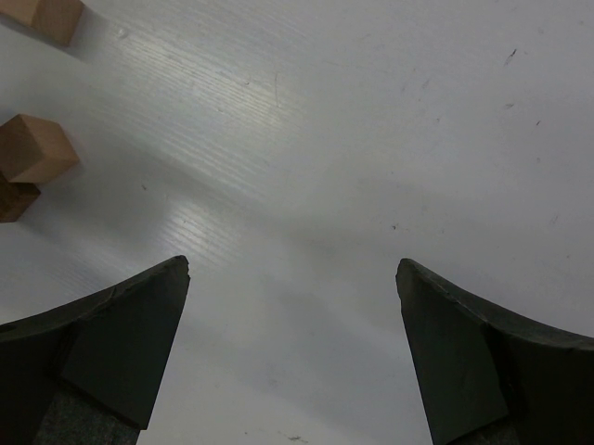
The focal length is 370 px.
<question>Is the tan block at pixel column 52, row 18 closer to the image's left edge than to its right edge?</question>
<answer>yes</answer>
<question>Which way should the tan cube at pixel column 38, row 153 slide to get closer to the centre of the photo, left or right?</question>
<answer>right</answer>
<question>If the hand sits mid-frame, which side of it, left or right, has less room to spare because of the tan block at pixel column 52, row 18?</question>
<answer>left</answer>
